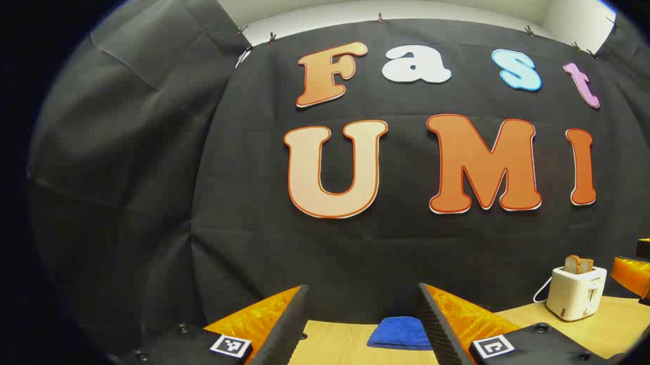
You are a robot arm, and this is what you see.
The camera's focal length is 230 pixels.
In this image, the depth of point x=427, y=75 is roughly 64.1 centimeters.
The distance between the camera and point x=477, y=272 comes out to 48.3 centimeters.
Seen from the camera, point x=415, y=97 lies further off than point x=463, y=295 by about 14.2 centimeters.
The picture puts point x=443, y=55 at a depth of 64.7 centimeters.
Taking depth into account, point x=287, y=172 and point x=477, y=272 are 65.5 centimeters apart.
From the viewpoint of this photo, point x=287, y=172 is 67.7 centimeters away.
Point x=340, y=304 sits 57.5 centimeters from the camera.
